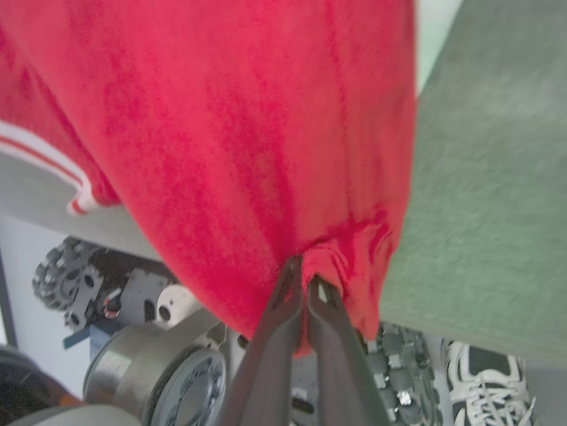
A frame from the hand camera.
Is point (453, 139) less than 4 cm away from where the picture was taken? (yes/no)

No

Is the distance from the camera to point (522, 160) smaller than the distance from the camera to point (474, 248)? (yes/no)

Yes

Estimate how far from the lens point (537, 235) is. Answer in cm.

Roughly 8.9 cm

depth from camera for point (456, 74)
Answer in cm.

Roughly 7.7 cm

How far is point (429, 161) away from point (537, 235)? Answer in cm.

Roughly 4.4 cm

